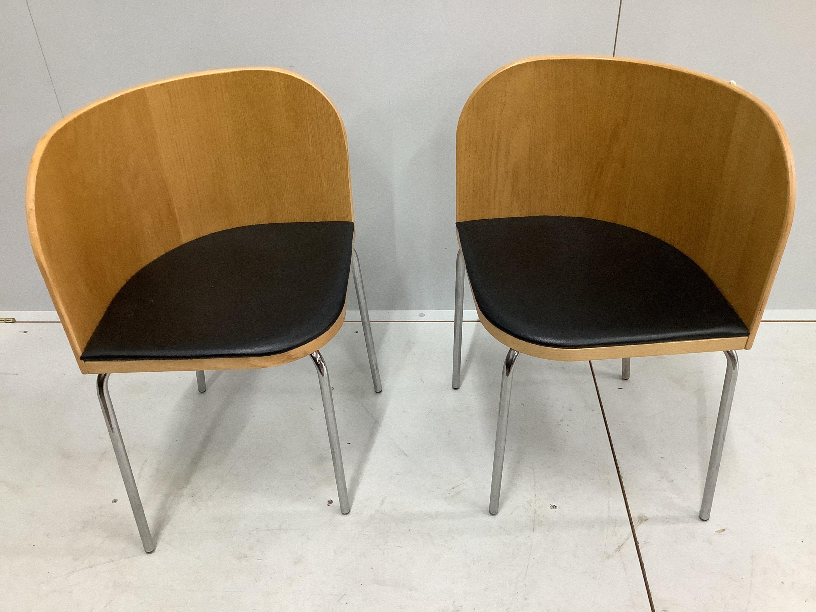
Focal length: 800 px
What length does the light oak wood backrest at [635, 162] have? Measure in cm.
Approximately 54 cm.
How long is the black leather seat cushion at [588, 285]? Measure in cm.
About 43 cm.
How far does the camera sit from the light oak wood backrest at [635, 162]? Measure in cm.
Looks like 129 cm.
